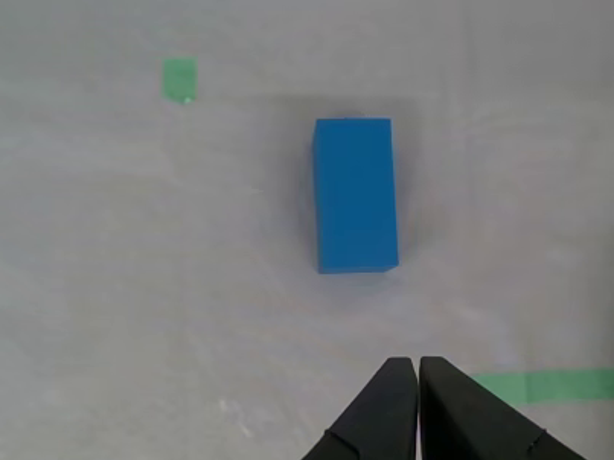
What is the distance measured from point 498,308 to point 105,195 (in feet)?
0.767

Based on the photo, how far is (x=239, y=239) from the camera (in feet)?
1.127

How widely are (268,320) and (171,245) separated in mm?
68

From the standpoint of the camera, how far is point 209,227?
34.4 centimetres

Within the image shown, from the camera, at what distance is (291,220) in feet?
1.137

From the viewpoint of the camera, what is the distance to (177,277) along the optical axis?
1.113 ft

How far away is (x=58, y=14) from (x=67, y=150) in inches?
3.08

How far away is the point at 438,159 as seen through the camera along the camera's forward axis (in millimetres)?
356

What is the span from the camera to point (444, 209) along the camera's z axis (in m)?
0.351

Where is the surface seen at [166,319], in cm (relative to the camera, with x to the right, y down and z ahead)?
(-7.7, 5.0, 33.6)

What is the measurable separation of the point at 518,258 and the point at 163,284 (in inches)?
8.13

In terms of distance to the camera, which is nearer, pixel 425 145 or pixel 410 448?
pixel 410 448

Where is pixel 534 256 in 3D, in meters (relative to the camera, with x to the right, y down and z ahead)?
(0.136, 0.016, 0.351)

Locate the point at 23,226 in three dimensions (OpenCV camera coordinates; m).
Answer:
(-0.155, -0.001, 0.342)

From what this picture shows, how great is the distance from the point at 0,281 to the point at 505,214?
0.943 ft

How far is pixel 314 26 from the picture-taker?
0.365m

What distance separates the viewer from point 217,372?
332 mm

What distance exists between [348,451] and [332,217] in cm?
24.6

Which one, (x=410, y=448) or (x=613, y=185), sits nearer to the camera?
(x=410, y=448)

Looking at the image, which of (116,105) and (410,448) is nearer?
(410,448)

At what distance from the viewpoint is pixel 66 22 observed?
1.182 ft
